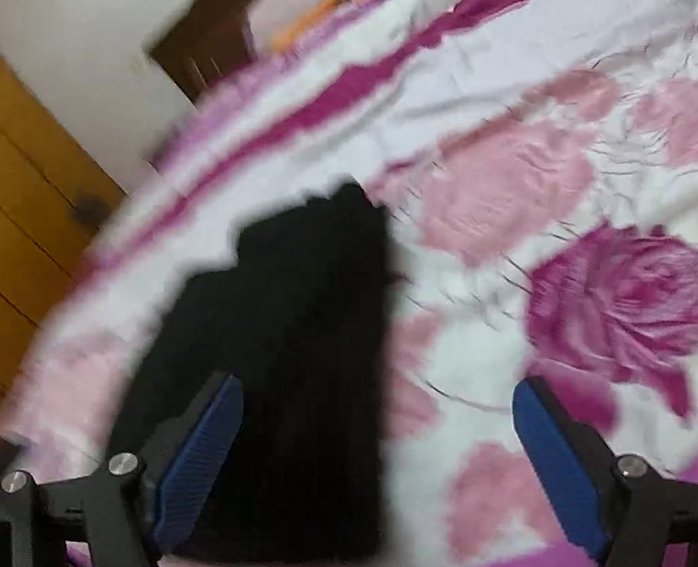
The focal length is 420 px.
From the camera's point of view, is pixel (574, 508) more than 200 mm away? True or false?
false
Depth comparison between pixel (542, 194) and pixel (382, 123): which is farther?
pixel (382, 123)
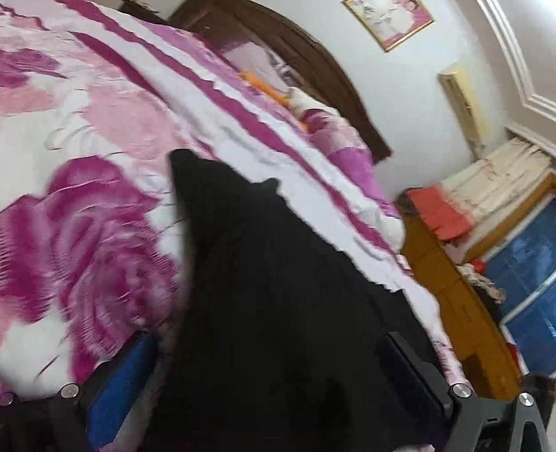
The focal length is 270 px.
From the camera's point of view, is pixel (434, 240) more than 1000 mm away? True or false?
true
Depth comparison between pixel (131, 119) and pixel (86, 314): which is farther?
pixel (131, 119)
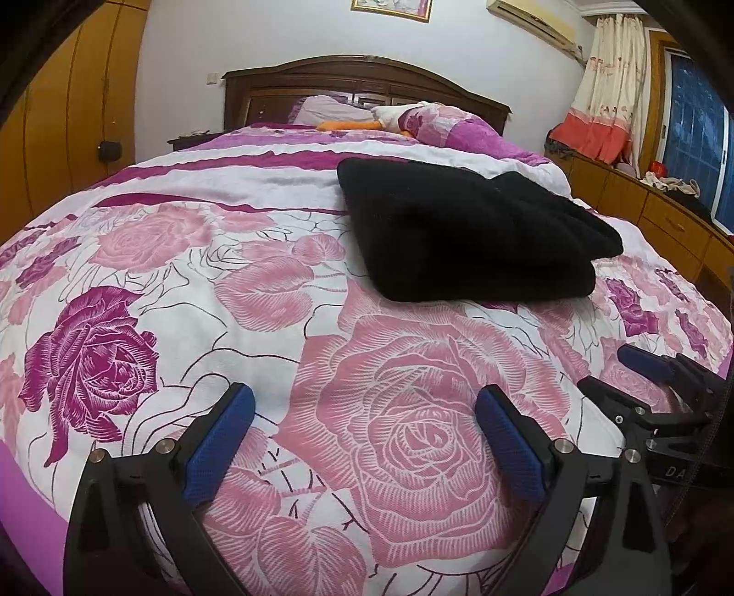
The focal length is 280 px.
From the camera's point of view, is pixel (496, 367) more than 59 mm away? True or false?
true
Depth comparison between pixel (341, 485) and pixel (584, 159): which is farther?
pixel (584, 159)
